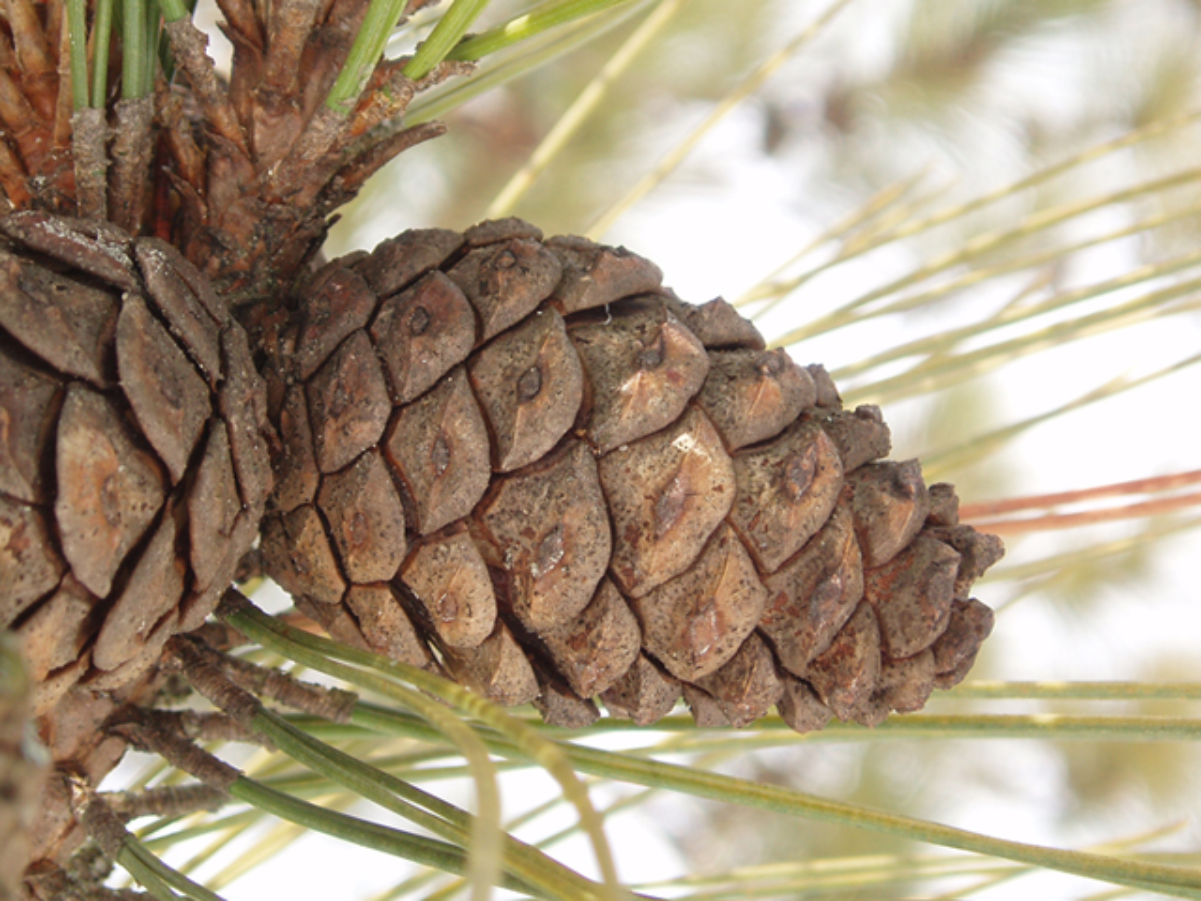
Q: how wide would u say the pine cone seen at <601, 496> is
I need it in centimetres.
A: 3.5
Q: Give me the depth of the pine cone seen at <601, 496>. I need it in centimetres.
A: 10.3
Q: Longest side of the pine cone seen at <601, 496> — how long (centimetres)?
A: 6.3
